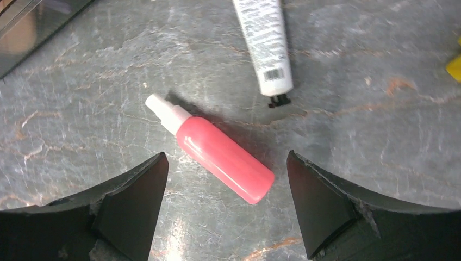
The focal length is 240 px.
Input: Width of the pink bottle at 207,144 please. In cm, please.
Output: That'd be about 3 cm.
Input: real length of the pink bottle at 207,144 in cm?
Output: Looks like 13 cm.
